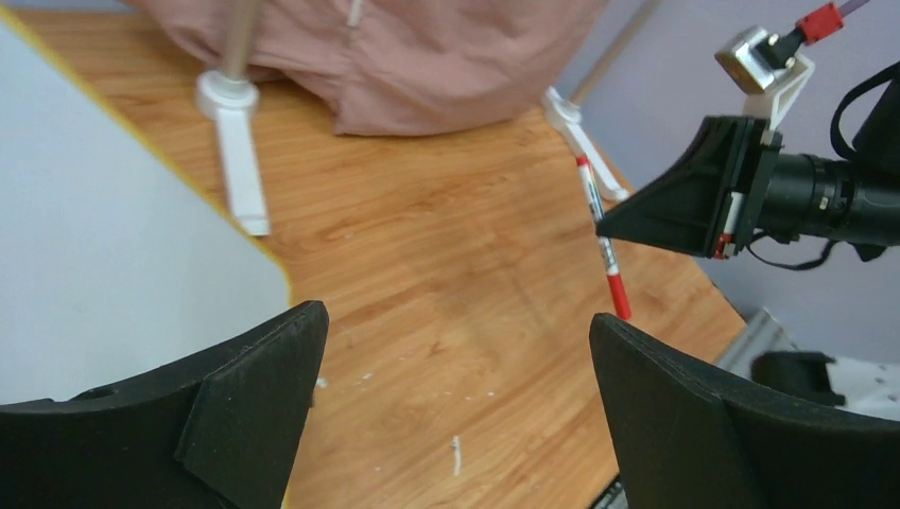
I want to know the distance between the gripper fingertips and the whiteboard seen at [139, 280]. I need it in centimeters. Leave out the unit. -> 18.1
